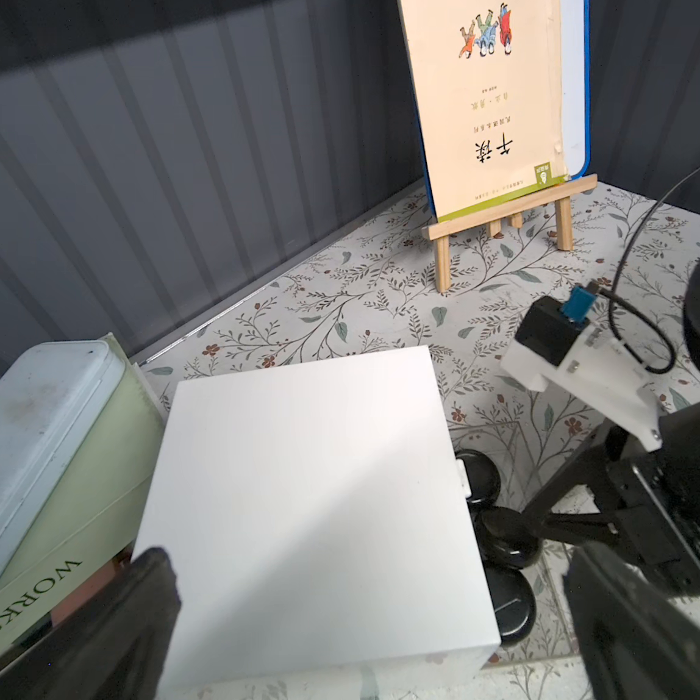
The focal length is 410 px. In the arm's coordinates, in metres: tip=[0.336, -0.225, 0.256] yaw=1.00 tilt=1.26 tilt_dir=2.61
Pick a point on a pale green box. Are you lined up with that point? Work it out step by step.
Pale green box: at (69, 493)
Spot straight below the gripper: (399, 653)
Error right in the picture ≈ -0.223 m
Error up in the picture ≈ 0.095 m
Picture right, in the arm's axes = (cos(yaw), sin(yaw)) = (cos(1.00), sin(1.00)) = (0.540, 0.841)
Picture up, in the arm's axes = (-sin(yaw), cos(yaw)) = (-0.841, 0.540)
Move = error right × picture right + error up × picture up = -0.223 × (0.540, 0.841) + 0.095 × (-0.841, 0.540) = (-0.200, -0.136) m
New position = tip + move = (0.336, -0.225) + (-0.200, -0.136) = (0.136, -0.361) m
Length of the move = √((-0.200)² + (-0.136)²) = 0.242 m
Lined up (within 0.02 m)? 0.242 ≥ 0.02, so no
